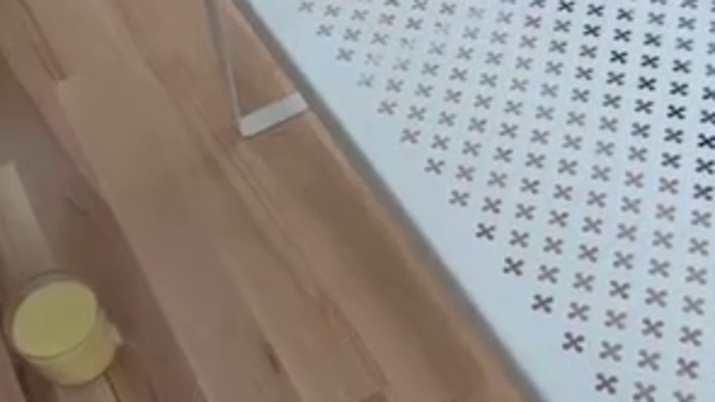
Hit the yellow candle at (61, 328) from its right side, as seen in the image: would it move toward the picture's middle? no
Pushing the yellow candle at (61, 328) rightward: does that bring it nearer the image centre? yes
